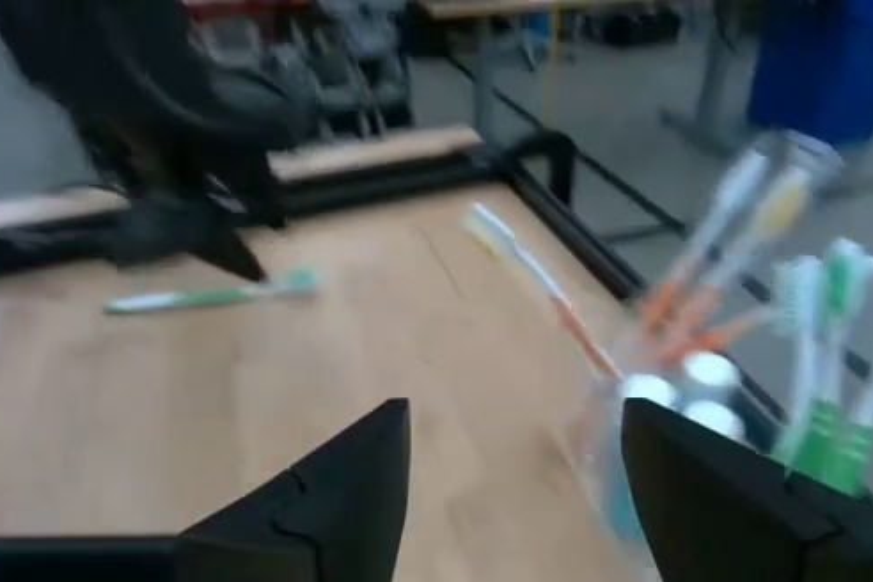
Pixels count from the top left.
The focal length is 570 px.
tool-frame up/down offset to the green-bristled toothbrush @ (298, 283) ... down: 9 cm
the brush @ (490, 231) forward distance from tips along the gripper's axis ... 20 cm
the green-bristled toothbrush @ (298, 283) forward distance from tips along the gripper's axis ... 39 cm
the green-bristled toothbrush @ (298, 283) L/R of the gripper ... left
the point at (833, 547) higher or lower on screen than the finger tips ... lower
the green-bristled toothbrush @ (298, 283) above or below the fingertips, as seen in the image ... above
